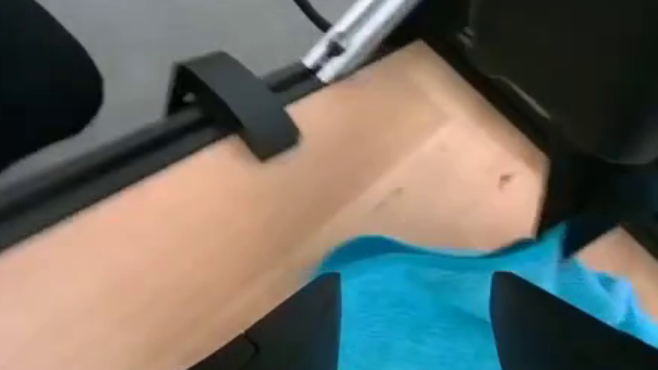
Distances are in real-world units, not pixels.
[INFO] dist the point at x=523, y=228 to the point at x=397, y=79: 12cm
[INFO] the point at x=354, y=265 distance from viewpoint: 20cm
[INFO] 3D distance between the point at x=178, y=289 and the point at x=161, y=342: 2cm
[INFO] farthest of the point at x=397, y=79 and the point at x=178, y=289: The point at x=397, y=79
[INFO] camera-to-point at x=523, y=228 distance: 27cm
